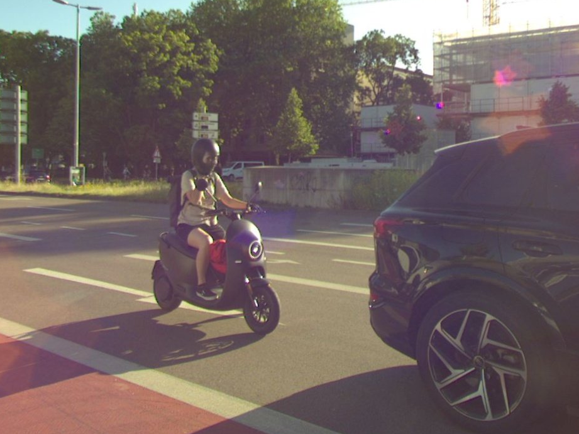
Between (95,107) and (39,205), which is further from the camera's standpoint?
(95,107)

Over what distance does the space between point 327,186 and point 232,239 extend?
1090 centimetres

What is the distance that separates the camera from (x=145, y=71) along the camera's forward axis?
61952 millimetres

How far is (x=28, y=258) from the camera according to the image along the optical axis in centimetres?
1021

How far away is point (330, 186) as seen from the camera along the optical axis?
16.7m

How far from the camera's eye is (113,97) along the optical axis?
67.9 metres

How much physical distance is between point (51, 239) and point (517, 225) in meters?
11.2

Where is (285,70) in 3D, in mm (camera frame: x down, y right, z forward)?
(-16795, -533, 72619)

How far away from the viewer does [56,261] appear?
981cm

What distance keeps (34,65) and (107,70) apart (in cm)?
2174

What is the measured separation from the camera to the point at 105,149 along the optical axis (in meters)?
68.0

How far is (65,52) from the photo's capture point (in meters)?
77.0

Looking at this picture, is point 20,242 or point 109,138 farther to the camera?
point 109,138

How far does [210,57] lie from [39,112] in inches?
903

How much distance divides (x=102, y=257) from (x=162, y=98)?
57.5 metres

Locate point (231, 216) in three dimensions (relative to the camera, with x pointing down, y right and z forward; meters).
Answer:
(-0.02, -0.51, 5.54)

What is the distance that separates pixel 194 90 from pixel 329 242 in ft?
186

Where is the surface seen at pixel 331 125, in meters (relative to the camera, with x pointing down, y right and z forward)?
(-11.34, 5.35, 78.52)

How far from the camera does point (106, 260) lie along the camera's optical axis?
9.81m

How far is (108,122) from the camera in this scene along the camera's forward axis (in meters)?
61.0

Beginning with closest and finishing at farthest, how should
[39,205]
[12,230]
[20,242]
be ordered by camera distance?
[20,242] → [12,230] → [39,205]

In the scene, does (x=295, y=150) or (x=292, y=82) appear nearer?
(x=295, y=150)

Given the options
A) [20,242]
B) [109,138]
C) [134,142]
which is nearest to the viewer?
[20,242]
